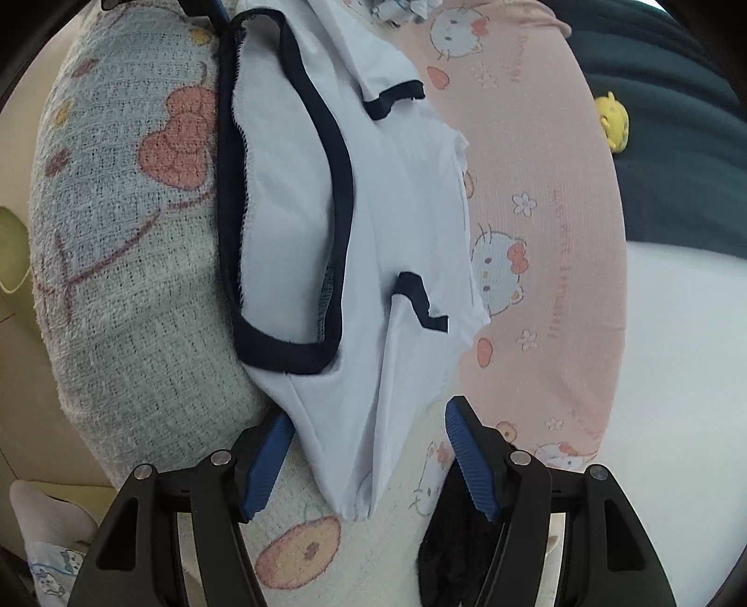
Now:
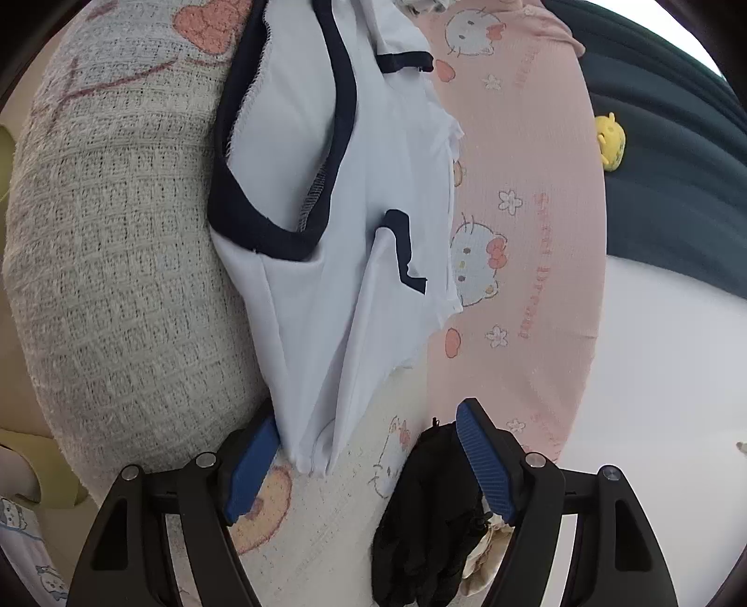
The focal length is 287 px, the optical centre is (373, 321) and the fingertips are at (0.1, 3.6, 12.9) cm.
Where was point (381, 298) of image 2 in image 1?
[405, 351]
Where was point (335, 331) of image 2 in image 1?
[364, 400]
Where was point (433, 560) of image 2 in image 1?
[473, 566]
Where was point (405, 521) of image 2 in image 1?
[446, 534]
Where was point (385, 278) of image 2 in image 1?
[407, 334]
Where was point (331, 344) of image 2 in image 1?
[362, 414]
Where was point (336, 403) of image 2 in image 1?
[372, 459]
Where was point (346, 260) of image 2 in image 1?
[366, 339]
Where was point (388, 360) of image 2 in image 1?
[419, 399]
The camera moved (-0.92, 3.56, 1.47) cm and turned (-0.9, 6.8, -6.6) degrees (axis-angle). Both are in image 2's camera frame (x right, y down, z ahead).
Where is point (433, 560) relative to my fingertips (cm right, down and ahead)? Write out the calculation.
Match in image 1: (473, 566)
Lens distortion: too large to triangulate
Estimated depth ≈ 22.5 cm
Right of the camera ≈ 6.5 cm
Down from the camera ≈ 25.9 cm
From the fingertips = (right, down, depth) - fingertips = (6.5, 25.9, 22.5) - (0.1, 3.6, 12.9) = (6.4, 22.3, 9.6) cm
Would the fingertips close on that exact spot? no
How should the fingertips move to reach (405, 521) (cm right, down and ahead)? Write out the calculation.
Match in image 1: (446, 534)
Lens distortion: too large to triangulate
Estimated depth ≈ 26.1 cm
Right of the camera ≈ 3.5 cm
Down from the camera ≈ 22.2 cm
From the fingertips = (right, down, depth) - fingertips = (3.5, 22.2, 26.1) - (0.1, 3.6, 12.9) = (3.4, 18.6, 13.2) cm
Would the fingertips close on that exact spot? no
